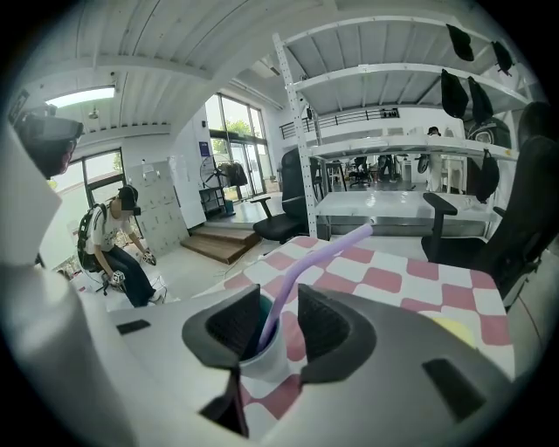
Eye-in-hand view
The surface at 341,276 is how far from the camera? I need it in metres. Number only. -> 0.27
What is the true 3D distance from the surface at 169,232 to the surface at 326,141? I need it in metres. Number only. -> 6.66
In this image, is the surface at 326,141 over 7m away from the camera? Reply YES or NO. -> NO
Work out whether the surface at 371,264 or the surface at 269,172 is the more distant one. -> surface at 269,172
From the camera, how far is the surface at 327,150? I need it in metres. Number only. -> 0.64
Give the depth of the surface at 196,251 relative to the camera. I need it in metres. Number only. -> 2.02
